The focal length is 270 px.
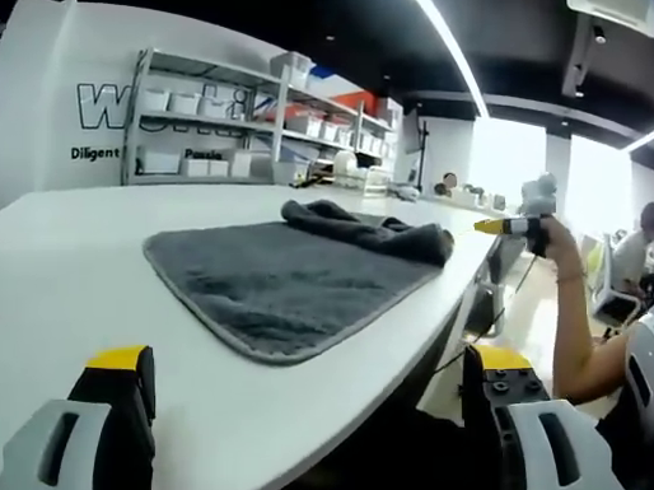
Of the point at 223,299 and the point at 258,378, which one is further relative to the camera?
the point at 223,299

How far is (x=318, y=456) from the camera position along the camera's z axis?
10.8 centimetres

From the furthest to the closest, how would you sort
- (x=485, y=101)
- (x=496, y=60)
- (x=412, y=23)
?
1. (x=485, y=101)
2. (x=496, y=60)
3. (x=412, y=23)

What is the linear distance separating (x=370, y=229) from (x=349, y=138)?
367.3 centimetres

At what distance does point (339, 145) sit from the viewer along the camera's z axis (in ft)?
11.824

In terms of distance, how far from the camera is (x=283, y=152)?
11.775ft

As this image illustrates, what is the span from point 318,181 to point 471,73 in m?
3.173

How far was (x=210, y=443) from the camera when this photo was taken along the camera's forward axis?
96mm

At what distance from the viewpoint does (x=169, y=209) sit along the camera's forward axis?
56.2 cm

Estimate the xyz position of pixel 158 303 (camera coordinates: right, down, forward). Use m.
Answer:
(-0.149, 0.054, 0.203)

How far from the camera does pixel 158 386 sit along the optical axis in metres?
0.120

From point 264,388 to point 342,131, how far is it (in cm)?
388.1

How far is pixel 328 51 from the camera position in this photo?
10.692 ft

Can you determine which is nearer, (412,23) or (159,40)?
(159,40)

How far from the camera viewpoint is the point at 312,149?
398.4 cm

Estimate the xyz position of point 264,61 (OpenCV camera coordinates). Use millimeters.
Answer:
(-799, -2428, 2911)

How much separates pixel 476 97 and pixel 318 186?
4035mm
